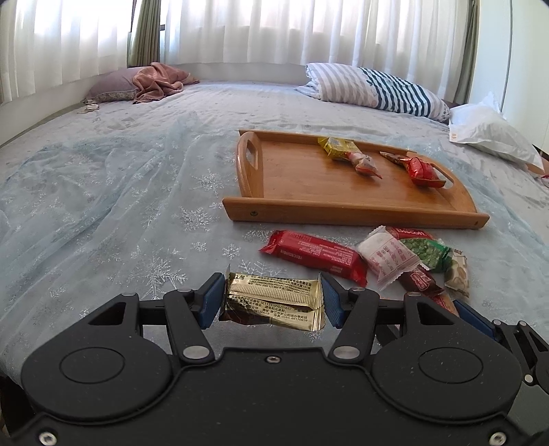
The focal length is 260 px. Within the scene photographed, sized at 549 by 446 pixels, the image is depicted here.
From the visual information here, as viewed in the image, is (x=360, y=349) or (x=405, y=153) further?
(x=405, y=153)

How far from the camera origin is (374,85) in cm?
116.2

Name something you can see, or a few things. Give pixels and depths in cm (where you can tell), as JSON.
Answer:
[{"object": "pale blue bedspread", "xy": [119, 205], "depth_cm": 24.7}, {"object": "pink cloth", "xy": [157, 80], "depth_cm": 95.7}, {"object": "striped pillow", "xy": [377, 87], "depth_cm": 115.9}, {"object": "gold snack packet", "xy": [270, 298], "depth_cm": 13.8}, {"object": "white pillow", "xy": [490, 134]}]

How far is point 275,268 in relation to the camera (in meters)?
0.212

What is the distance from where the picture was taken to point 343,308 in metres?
0.098

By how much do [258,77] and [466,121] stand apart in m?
1.300

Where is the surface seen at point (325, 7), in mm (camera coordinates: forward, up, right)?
(1236, 1361, 338)

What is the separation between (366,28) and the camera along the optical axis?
1284 millimetres

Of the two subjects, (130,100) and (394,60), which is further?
(394,60)

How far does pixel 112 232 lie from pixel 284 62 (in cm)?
164.4

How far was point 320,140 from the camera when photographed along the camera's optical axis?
451 millimetres

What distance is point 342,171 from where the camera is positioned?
1.254 feet

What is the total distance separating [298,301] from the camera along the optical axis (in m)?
0.136

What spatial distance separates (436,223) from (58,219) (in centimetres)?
46.5

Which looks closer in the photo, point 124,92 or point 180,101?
point 180,101

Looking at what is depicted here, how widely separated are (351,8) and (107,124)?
1618mm

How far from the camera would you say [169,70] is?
3.921 ft

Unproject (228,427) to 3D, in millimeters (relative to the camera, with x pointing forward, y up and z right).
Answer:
(36, -41, -9)
